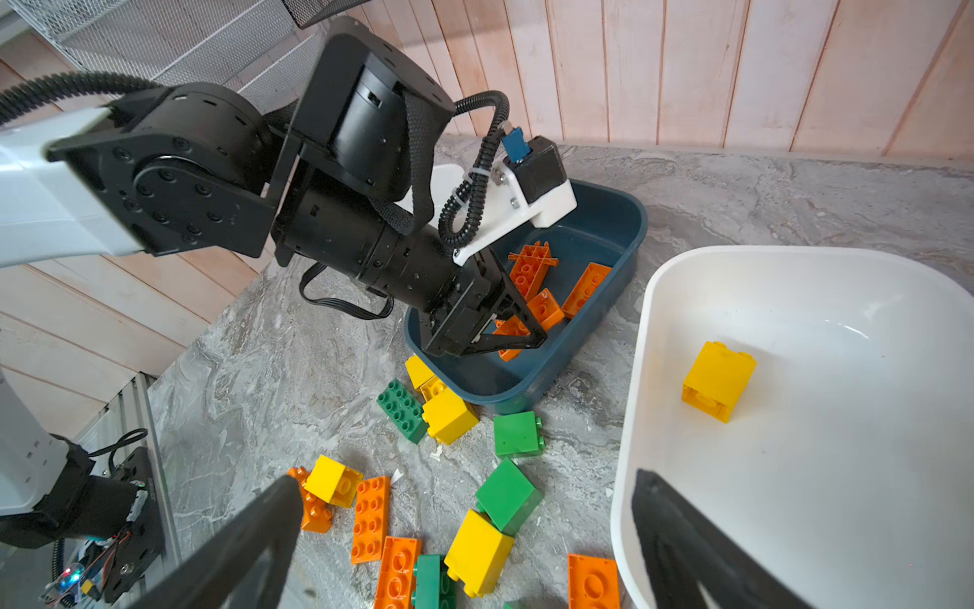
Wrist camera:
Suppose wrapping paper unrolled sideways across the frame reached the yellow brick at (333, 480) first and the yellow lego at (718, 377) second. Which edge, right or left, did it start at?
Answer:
left
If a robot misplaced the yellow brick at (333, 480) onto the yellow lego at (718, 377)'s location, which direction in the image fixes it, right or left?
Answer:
left
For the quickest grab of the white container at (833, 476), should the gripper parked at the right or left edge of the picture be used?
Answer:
right
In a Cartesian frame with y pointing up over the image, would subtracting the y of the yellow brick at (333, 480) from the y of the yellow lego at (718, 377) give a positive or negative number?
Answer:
positive
